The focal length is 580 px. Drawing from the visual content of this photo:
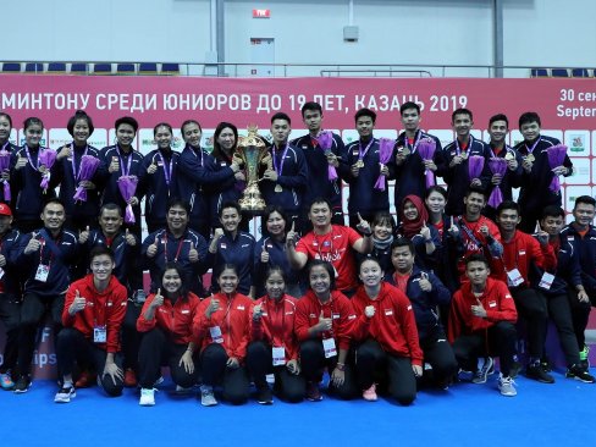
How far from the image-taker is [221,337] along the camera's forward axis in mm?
4637

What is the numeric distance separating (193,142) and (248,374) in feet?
7.56

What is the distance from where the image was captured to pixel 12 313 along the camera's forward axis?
4868mm

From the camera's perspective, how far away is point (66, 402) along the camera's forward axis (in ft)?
14.5

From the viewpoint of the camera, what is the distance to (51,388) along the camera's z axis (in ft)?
15.8

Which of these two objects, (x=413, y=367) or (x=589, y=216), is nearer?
(x=413, y=367)

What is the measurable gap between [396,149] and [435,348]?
2.02 m

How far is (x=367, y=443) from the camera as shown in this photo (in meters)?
3.66

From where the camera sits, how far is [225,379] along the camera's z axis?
457 cm

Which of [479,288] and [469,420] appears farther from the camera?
[479,288]

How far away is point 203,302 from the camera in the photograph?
4705mm

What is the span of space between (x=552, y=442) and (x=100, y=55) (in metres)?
11.1

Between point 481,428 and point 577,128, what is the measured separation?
5.76 meters

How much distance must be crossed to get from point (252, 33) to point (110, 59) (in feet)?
10.1

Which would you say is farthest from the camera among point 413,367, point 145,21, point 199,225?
point 145,21

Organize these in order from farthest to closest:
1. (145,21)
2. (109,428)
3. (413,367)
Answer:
1. (145,21)
2. (413,367)
3. (109,428)

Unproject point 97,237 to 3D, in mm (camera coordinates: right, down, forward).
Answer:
(-1845, 129, 5176)

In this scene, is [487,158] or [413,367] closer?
[413,367]

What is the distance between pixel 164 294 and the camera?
4.80 metres

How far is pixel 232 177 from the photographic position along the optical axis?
547 cm

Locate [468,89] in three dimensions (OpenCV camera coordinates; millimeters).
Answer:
(2361, -1860, 8171)

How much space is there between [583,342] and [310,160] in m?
3.20

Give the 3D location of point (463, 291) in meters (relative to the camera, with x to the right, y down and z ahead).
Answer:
(1.48, 0.61, 5.26)
